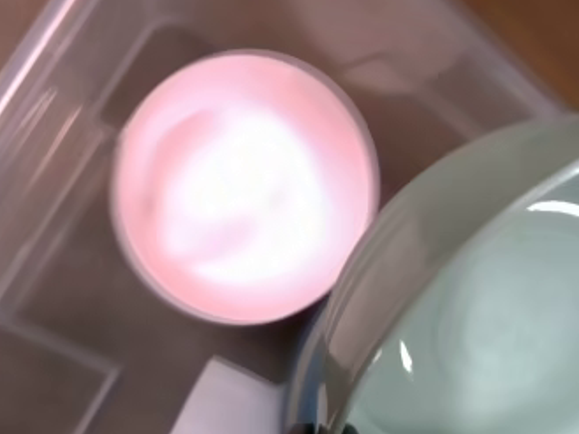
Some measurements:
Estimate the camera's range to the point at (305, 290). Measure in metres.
0.28 m
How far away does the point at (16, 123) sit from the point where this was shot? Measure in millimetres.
277 mm
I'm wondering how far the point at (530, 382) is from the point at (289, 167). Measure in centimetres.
19 cm
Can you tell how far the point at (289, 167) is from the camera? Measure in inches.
12 in
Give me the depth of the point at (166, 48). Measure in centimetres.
30 cm
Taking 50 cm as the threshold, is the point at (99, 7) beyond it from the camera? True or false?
false
